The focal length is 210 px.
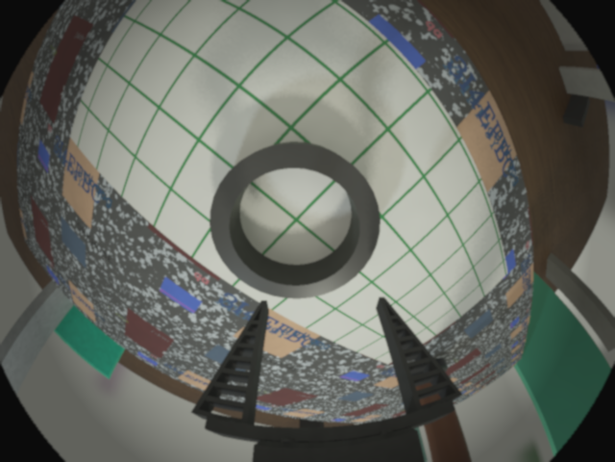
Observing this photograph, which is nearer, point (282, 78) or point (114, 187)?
point (282, 78)

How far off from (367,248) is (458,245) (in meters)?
0.106

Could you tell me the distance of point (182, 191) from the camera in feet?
0.415

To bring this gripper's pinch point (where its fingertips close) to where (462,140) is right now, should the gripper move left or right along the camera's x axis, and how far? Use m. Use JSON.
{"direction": "right", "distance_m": 0.105}

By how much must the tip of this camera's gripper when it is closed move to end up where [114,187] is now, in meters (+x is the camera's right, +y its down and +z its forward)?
(-0.173, -0.081, 0.005)

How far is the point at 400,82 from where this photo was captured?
0.320ft

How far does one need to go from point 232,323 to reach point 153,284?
0.093 meters

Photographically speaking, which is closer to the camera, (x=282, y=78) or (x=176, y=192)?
(x=282, y=78)

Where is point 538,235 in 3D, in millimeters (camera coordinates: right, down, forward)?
(2087, 39, 1028)

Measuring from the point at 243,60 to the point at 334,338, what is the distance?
0.255 m

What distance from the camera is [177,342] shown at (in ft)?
0.712

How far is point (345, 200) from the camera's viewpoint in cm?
13.4

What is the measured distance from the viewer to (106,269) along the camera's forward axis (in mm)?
161

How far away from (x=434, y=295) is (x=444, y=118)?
0.545 feet

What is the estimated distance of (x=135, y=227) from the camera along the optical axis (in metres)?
0.139

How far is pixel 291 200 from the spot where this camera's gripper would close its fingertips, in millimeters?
69

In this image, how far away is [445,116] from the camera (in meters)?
0.106

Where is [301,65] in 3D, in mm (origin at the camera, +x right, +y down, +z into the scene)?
(-4, -96, 94)

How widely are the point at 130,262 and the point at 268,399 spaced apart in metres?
0.359

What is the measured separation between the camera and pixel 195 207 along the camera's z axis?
0.435 ft

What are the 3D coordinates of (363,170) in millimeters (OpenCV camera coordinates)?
(36, -38, 125)

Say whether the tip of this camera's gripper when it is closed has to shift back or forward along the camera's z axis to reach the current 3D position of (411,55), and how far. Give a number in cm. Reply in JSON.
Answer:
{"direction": "back", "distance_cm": 2.6}

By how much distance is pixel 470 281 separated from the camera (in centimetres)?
17.7

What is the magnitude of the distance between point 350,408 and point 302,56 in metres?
0.608
